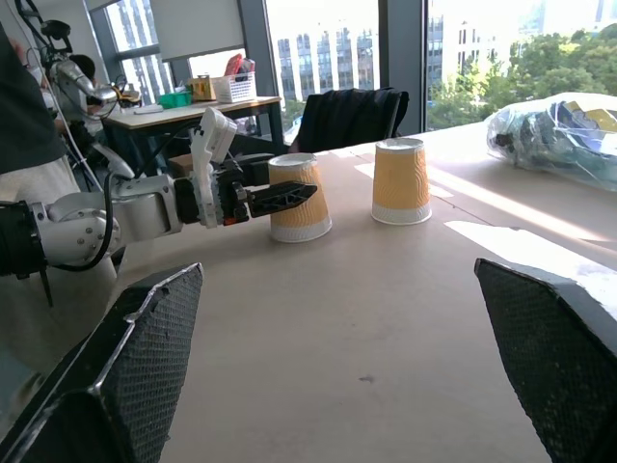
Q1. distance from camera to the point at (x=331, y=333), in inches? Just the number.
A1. 11.1

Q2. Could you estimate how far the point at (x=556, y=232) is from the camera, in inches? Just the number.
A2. 15.0

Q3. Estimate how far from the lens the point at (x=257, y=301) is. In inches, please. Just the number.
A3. 12.9

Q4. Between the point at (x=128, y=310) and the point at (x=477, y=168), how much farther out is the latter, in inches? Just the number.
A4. 20.6

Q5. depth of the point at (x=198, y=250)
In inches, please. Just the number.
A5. 16.9

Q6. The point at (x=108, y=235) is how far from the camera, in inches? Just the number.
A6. 13.4

